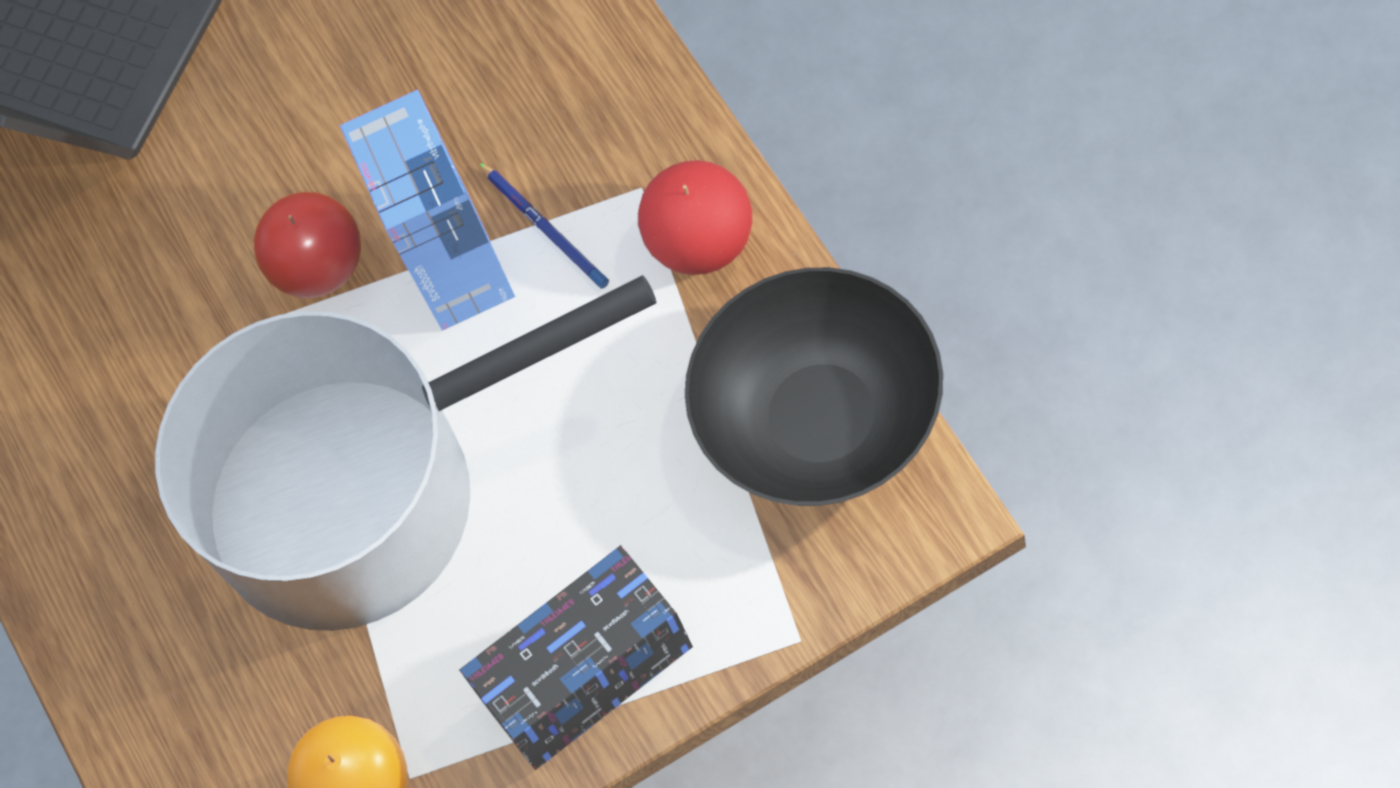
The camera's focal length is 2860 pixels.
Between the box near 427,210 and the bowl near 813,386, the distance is 1.0 ft.
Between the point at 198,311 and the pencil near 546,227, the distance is 0.9 ft.
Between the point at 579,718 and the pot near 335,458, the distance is 0.9 ft.
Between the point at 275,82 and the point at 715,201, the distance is 1.3 ft.
